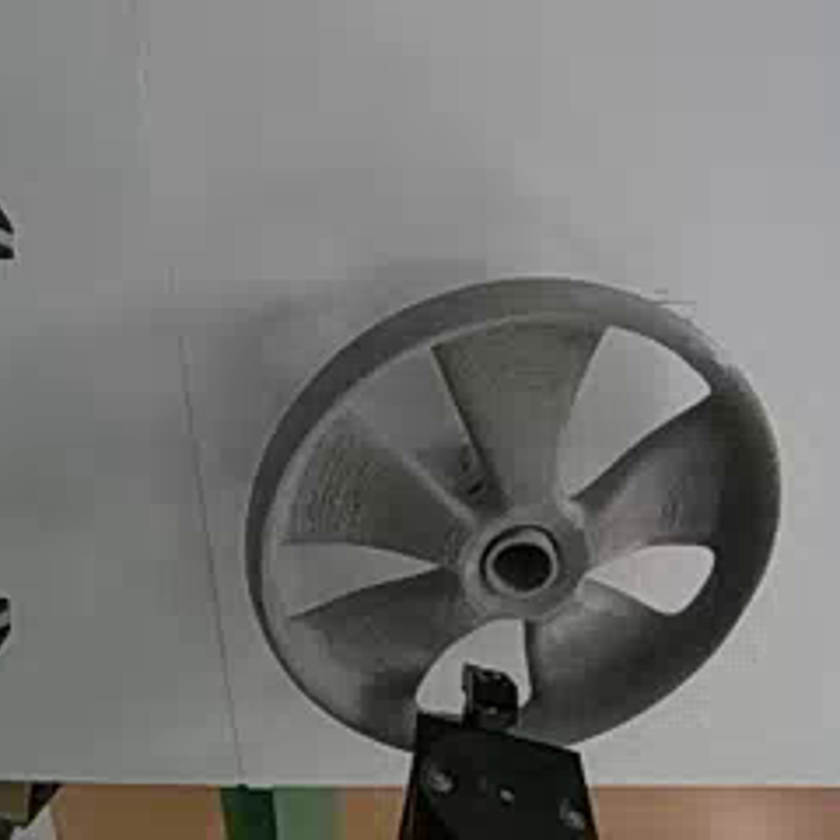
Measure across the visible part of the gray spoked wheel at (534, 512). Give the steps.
Actual size ≈ 27.7 cm
Edge pixels: (248, 524), (779, 502)
Size in the image = √((779 - 248)² + (524 - 502)²) = 531 px
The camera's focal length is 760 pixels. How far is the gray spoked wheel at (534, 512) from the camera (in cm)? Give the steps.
Depth = focal length × actual size / size in the image = 760 × 27.7 / 531 = 39.6 cm
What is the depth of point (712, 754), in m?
0.586
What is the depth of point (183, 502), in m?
0.525
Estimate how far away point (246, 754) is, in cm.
61.7
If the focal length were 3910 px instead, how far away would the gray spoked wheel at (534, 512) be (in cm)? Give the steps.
Depth = focal length × actual size / size in the image = 3910 × 27.7 / 531 = 204.0 cm
